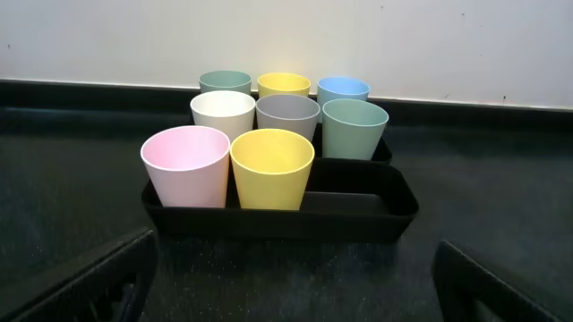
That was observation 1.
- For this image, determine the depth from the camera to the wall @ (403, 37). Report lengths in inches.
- 17.2 inches
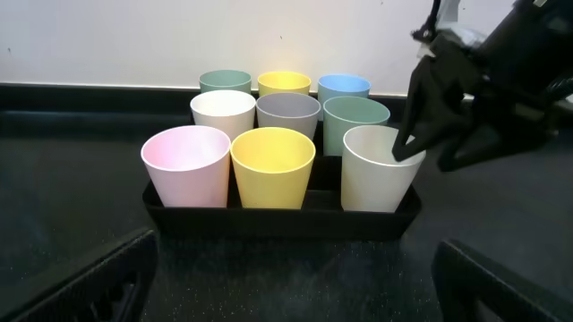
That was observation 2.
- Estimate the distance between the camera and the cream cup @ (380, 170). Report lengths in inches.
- 9.5 inches
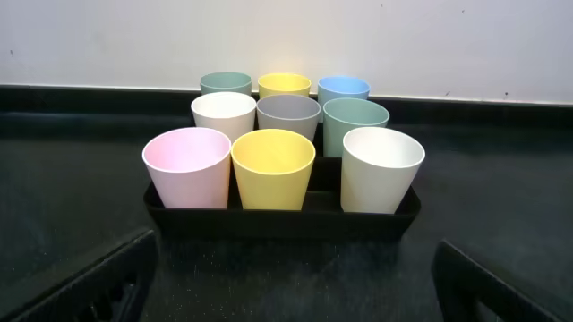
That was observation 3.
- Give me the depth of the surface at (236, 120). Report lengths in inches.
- 12.8 inches
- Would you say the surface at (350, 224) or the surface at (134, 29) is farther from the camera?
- the surface at (134, 29)
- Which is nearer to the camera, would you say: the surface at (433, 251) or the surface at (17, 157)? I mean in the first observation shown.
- the surface at (433, 251)
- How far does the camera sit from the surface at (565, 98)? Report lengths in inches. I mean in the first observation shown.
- 19.7 inches
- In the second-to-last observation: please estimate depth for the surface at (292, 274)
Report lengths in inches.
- 9.7 inches
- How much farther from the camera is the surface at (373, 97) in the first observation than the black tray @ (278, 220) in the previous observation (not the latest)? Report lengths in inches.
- 8.9 inches
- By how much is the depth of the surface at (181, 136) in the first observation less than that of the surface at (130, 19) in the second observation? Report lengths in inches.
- 5.2 inches
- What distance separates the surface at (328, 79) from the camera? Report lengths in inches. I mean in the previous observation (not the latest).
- 16.4 inches
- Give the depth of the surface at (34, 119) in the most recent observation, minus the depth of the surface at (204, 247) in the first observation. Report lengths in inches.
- 8.1 inches
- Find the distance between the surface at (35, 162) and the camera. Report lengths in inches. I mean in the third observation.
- 14.8 inches
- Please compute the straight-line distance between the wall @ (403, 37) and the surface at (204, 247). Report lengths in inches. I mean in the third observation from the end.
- 16.0 inches
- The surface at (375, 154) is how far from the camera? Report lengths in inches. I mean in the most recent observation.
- 11.8 inches
